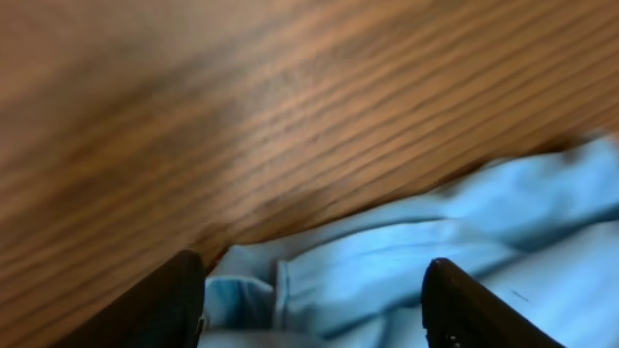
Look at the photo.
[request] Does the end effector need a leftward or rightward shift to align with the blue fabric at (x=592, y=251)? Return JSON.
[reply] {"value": "right"}
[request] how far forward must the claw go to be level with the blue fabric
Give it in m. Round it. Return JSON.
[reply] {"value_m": 0.10}
